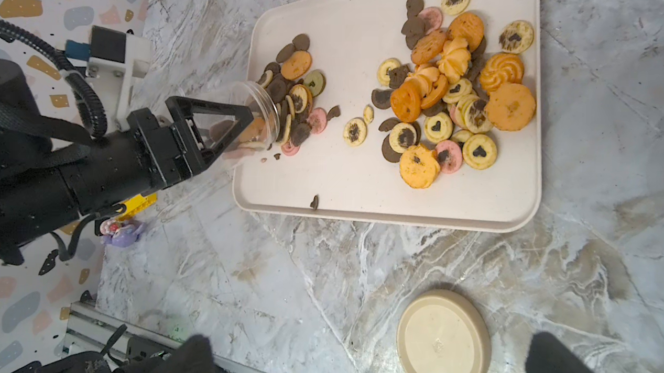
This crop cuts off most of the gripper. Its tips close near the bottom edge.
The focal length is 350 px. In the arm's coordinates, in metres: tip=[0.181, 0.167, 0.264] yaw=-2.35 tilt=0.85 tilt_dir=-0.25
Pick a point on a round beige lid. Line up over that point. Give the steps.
Round beige lid: pixel (443, 338)
Spot straight below the gripper: (516, 281)
Gap right in the picture ≈ -0.061 m
Gap up in the picture ≈ -0.046 m
Picture right, in the arm's axes = (cos(yaw), sin(yaw)) = (cos(-2.35), sin(-2.35)) = (-0.703, -0.711)
Picture up, in the arm's axes = (-sin(yaw), cos(yaw)) = (0.711, -0.703)
Move = gap right * picture right + gap up * picture up = -0.061 * (-0.703, -0.711) + (-0.046) * (0.711, -0.703) = (0.010, 0.076) m
Goal = tip + move = (0.181, 0.167) + (0.010, 0.076) = (0.191, 0.243) m
Distance to move = sqrt(0.010^2 + 0.076^2) = 0.077 m
Lined up to begin with (within 0.02 m)? 0.077 >= 0.02, so no
